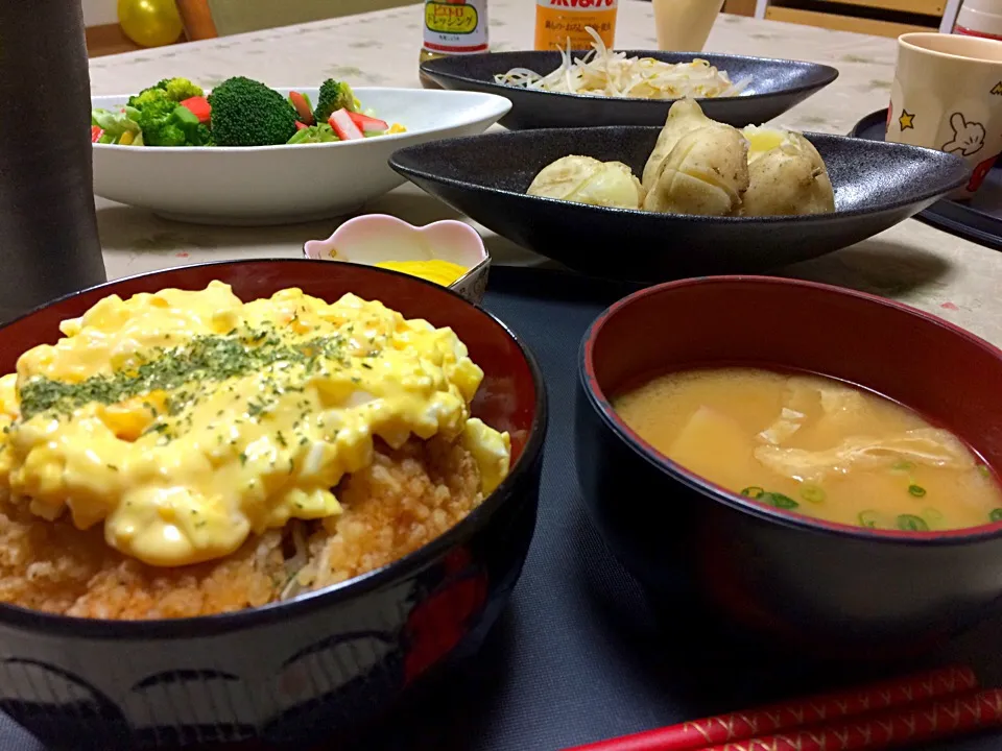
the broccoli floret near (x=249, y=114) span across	4.6cm
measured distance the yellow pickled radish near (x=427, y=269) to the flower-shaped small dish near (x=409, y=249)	3.7cm
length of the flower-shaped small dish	8.5cm
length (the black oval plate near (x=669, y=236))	26.0cm
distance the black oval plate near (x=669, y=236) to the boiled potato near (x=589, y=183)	6.2cm
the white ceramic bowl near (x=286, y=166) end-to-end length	20.2cm
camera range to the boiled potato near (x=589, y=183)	54.3cm
